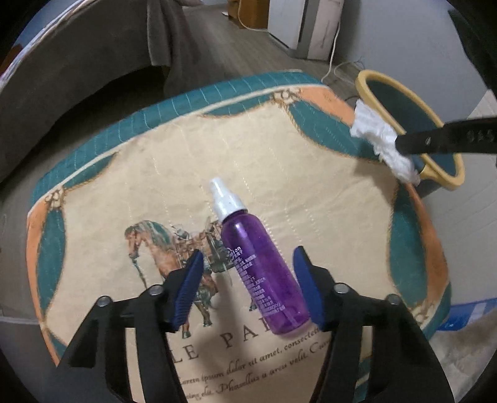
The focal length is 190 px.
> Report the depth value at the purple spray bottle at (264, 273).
Approx. 0.112 m.
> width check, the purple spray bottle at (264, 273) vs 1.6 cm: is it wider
Yes.
